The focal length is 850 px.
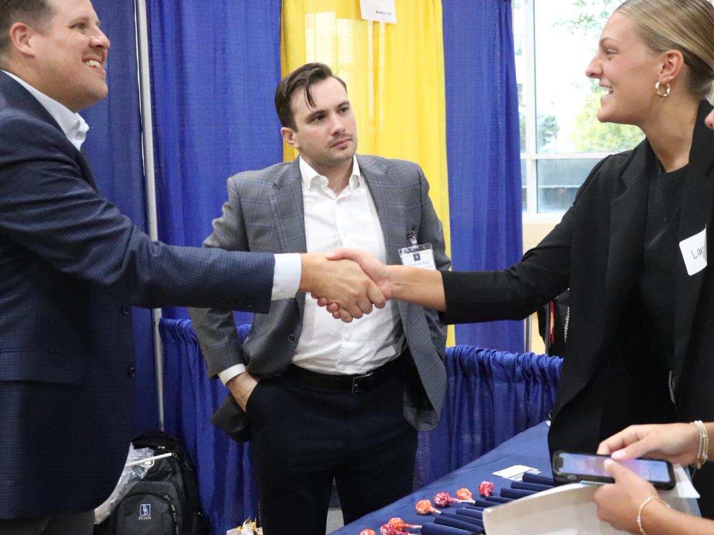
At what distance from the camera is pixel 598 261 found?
1952mm

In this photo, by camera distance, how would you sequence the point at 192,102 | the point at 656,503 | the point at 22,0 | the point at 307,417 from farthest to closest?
the point at 192,102, the point at 307,417, the point at 22,0, the point at 656,503

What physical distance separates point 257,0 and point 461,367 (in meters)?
1.79

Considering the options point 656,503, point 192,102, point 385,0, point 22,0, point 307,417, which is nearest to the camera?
point 656,503

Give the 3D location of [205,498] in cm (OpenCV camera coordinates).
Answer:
(-64, 97, 363)

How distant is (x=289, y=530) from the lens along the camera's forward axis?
252 centimetres

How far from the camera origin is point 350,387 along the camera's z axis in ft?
8.17

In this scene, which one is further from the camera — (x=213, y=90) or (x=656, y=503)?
(x=213, y=90)

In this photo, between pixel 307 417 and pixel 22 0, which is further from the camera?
pixel 307 417

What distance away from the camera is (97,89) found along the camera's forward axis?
2.09 meters

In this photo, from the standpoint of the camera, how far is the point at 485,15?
495 centimetres

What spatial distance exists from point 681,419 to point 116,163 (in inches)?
95.1

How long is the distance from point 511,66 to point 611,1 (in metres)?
3.27

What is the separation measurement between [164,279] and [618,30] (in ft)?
3.86

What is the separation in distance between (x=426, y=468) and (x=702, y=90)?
1.98 m

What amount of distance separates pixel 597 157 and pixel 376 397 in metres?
6.43

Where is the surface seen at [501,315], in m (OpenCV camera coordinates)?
(0.38, 0.13, 2.24)

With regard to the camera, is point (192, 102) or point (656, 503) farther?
point (192, 102)

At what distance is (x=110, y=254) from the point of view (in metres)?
1.92

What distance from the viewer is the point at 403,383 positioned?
2602 millimetres

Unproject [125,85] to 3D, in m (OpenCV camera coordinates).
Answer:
(-0.90, -0.71, 3.35)

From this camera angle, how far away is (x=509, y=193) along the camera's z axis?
17.0 ft

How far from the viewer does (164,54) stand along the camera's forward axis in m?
3.43
